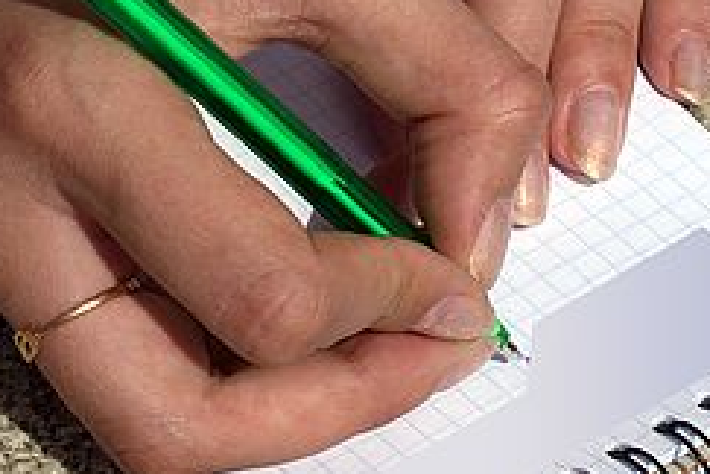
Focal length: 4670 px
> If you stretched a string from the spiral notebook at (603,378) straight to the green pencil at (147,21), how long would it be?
roughly 9.9 cm
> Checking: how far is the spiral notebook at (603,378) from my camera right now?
roughly 74.0 cm
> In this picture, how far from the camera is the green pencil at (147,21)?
roughly 69.8 cm
